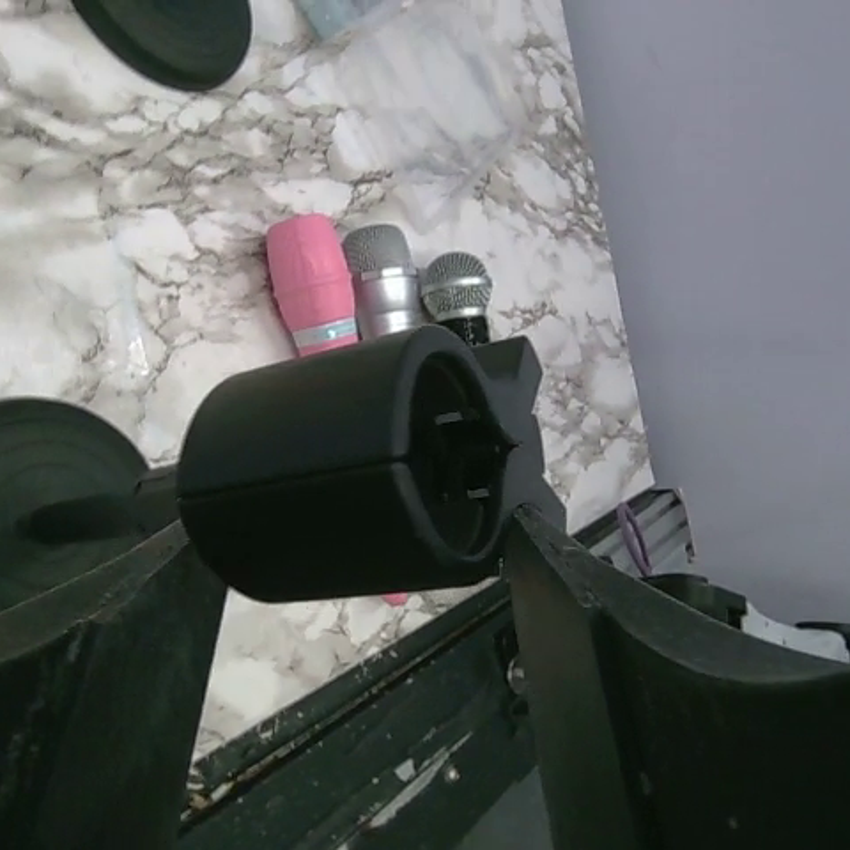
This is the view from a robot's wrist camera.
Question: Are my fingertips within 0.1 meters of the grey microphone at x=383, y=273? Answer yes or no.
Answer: no

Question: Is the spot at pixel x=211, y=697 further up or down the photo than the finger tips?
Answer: down

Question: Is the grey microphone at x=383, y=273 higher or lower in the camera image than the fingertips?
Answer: higher

